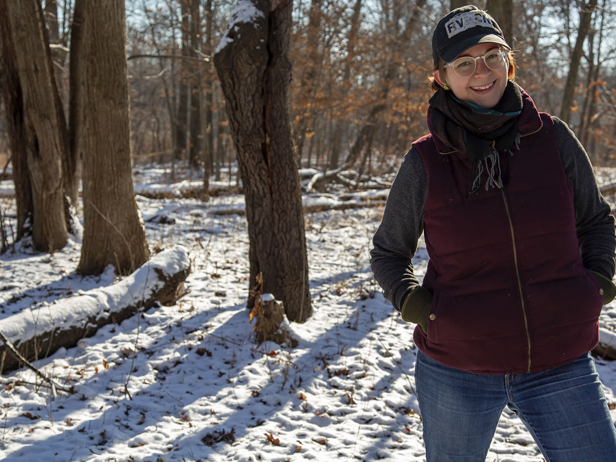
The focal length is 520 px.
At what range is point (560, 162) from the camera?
1722 millimetres

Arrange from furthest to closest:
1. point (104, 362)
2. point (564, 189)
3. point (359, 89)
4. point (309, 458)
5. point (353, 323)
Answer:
point (359, 89) → point (353, 323) → point (104, 362) → point (309, 458) → point (564, 189)

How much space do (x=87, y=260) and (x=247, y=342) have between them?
2.79 m

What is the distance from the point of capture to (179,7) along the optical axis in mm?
13663

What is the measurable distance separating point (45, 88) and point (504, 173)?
690cm

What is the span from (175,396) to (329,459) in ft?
4.40

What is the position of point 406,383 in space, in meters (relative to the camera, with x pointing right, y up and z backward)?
(0.79, -1.22, -4.11)

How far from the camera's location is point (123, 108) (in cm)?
611

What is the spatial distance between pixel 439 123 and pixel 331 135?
24670 millimetres

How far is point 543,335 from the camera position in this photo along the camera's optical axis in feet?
5.24

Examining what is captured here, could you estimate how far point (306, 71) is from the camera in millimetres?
12916

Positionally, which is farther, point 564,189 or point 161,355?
point 161,355

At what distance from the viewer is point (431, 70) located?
205cm

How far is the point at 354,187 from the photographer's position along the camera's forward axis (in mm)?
15016

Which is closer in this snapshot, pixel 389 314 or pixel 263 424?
pixel 263 424

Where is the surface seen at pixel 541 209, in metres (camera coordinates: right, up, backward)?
(0.75, 0.07, -1.64)

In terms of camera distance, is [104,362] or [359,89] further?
[359,89]

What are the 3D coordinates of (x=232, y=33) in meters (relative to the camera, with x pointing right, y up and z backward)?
(-0.66, 1.73, -4.57)

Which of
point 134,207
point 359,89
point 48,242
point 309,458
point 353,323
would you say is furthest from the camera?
point 359,89

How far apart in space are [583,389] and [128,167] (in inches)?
224

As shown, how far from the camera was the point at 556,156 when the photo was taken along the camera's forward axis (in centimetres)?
172

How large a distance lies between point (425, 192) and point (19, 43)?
6797 mm

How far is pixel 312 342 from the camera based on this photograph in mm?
4763
